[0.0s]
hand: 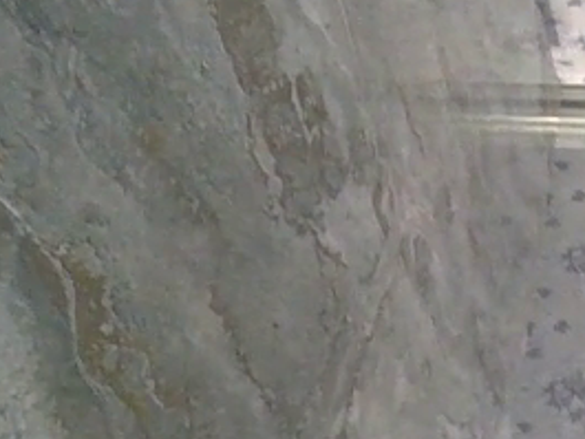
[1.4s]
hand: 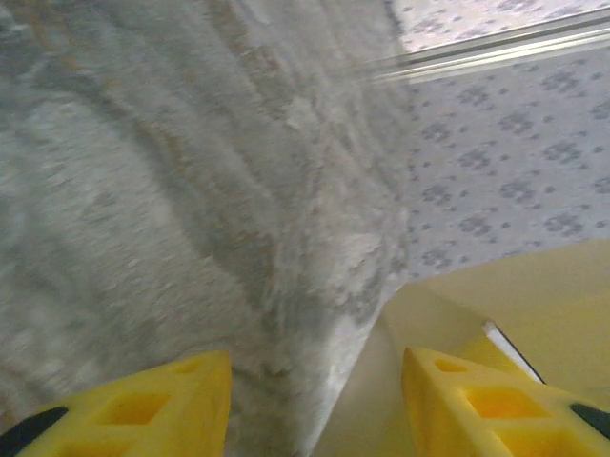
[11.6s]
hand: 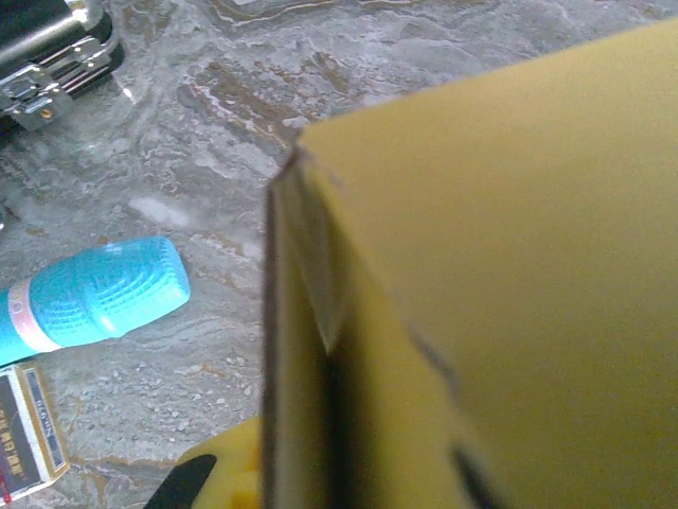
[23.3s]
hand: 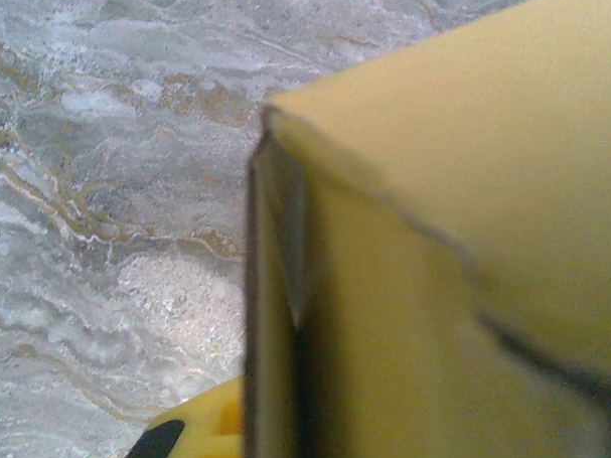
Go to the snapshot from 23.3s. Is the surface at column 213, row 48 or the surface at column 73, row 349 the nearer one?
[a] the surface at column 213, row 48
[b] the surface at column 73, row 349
b
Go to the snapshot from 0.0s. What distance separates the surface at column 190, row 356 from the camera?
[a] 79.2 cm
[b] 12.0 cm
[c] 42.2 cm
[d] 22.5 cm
d
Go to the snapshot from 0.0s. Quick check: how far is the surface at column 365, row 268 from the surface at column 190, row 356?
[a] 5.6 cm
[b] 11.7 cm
b
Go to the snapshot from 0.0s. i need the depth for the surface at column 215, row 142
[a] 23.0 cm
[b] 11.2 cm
a
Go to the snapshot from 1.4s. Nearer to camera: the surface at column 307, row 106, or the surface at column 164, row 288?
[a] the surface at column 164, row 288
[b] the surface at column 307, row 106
a
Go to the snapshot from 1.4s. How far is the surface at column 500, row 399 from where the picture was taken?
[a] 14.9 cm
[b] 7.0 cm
b
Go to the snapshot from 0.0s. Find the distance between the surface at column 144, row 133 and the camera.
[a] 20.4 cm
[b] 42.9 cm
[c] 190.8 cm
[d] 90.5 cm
a
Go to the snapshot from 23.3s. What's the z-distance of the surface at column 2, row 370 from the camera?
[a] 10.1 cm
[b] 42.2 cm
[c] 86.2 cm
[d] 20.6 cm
d
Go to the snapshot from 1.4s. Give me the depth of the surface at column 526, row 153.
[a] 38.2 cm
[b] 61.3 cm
b
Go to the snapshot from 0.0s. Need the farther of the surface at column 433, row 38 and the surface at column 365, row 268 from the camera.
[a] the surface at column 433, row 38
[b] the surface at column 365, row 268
a
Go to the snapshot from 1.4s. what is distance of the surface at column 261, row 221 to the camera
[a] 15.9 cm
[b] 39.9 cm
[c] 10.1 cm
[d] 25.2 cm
d
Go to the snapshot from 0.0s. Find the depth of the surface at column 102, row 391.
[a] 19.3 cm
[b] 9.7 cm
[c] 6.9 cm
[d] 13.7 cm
a
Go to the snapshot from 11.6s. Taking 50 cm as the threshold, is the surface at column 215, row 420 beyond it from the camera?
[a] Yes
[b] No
b
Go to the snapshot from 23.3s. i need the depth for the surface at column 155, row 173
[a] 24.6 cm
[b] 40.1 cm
a
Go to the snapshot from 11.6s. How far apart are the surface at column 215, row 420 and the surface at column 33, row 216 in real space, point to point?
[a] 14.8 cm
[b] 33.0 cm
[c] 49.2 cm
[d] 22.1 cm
a
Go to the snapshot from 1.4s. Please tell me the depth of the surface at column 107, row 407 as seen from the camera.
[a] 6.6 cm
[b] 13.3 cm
a
